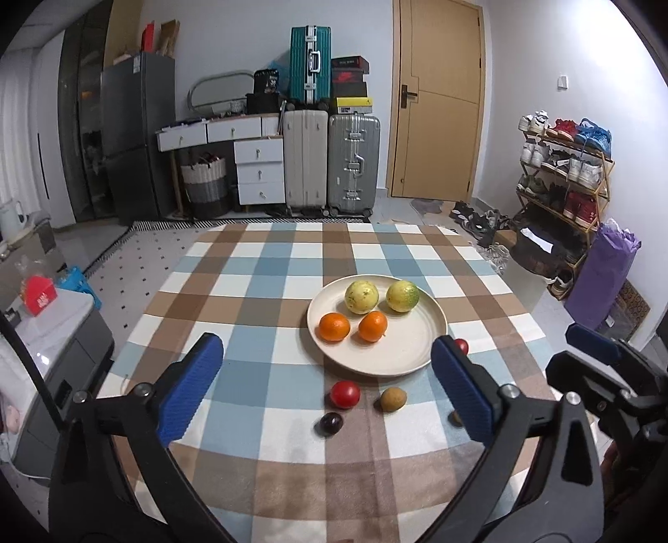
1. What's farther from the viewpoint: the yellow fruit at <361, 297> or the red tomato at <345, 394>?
The yellow fruit.
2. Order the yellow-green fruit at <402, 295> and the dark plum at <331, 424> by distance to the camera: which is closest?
The dark plum.
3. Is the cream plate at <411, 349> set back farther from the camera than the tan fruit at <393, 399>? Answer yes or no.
Yes.
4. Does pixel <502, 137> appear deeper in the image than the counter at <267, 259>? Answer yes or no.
Yes.
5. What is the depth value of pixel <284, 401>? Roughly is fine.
26 centimeters.
